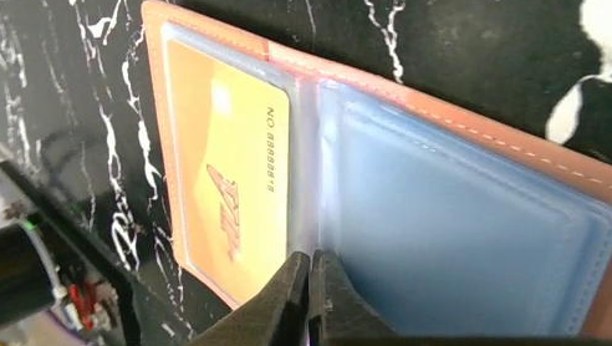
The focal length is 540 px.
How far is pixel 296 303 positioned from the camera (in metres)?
0.113

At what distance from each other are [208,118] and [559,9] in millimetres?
104

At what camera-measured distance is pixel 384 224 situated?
12.2 centimetres

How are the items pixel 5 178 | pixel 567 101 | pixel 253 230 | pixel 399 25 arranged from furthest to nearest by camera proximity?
pixel 5 178 > pixel 253 230 > pixel 399 25 > pixel 567 101

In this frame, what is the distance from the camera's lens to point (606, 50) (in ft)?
0.275

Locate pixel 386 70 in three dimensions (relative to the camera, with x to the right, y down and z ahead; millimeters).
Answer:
(18, -22, 119)

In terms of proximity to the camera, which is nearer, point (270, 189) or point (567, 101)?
point (567, 101)

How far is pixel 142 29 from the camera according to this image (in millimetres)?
193

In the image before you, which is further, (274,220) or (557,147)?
(274,220)

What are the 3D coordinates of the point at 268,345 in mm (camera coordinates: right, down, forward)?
(-6, 26, 81)

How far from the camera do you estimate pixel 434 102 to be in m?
0.109

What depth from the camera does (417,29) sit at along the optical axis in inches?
4.30

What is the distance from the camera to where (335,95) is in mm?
124

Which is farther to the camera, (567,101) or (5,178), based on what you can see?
(5,178)

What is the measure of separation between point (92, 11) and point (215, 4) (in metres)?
0.087

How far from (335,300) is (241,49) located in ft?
0.250

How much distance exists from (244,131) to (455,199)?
67 millimetres

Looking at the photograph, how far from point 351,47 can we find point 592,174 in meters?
0.060

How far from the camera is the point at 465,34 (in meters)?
0.102

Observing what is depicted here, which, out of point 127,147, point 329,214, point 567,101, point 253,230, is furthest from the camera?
point 127,147

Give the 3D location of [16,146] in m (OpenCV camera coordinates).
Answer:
(-0.197, -0.018, 0.380)

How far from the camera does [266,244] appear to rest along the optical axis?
16.1 cm

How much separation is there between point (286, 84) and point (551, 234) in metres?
0.072
